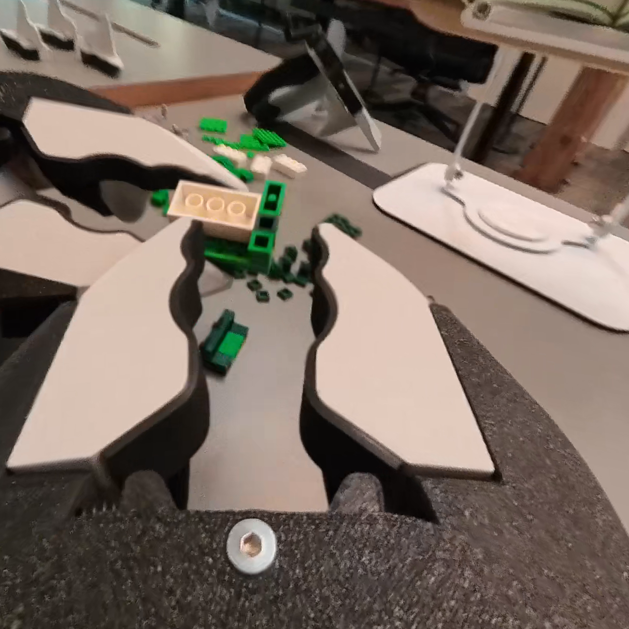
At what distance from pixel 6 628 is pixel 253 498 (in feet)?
0.498

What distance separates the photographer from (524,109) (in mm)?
3301

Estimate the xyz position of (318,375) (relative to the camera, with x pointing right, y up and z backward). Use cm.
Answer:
(0.0, -1.0, -7.9)

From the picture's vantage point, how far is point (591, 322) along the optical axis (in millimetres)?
341

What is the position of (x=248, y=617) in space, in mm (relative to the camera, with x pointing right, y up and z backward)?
(-8, -31, -48)

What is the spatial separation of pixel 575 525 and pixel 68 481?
69mm

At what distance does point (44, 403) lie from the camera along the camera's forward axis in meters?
0.067

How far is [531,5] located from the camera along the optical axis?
28.8cm

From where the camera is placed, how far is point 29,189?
15.6cm

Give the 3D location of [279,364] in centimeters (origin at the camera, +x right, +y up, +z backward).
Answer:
(-2.3, -2.6, -24.1)

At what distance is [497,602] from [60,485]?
56 mm

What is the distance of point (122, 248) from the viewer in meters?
0.136

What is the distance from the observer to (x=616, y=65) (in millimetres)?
295

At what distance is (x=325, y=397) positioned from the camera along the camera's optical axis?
0.248ft

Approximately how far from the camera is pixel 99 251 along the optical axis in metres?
0.133
